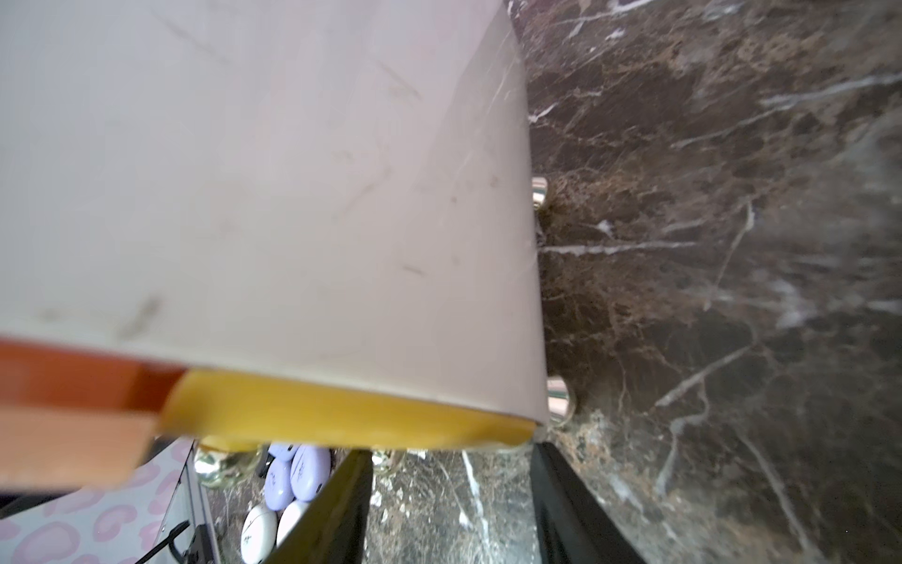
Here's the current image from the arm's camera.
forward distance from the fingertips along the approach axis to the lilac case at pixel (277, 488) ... 0.139 m
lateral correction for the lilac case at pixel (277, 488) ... left
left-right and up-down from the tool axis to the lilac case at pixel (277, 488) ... left by 0.177 m and down by 0.234 m
